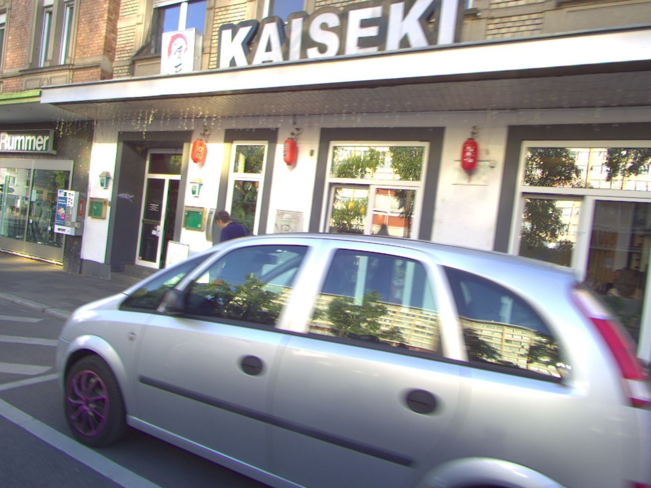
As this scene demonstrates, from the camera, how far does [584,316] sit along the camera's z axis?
5.45 feet

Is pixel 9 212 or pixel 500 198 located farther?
pixel 9 212

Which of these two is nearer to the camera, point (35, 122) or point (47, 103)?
point (47, 103)

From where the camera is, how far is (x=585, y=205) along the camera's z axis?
538cm

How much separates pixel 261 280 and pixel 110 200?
741 centimetres

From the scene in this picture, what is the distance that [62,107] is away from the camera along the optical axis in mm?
9003

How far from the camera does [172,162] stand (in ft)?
38.4

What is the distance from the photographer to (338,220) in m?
13.0

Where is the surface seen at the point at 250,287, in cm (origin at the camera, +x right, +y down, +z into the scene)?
(-72, 40, 387)

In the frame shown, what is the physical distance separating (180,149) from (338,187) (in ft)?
14.7

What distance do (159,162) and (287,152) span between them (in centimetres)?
557

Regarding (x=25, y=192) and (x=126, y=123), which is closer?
(x=126, y=123)

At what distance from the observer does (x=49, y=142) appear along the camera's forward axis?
10.4m

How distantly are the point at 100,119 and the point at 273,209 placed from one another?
5.29 metres

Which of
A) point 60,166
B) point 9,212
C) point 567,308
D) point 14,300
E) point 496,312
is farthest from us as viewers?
point 9,212

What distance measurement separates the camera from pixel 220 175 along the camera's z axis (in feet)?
26.5

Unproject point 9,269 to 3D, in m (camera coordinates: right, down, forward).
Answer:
(-7.53, 0.60, 9.68)

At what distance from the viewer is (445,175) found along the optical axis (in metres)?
6.09

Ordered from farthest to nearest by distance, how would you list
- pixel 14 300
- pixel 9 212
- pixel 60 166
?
pixel 9 212
pixel 60 166
pixel 14 300

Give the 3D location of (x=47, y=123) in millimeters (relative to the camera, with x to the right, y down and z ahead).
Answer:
(-7350, -3055, 10829)

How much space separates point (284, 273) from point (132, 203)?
7.66m

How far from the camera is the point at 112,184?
9.55m

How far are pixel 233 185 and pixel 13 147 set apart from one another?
7576mm
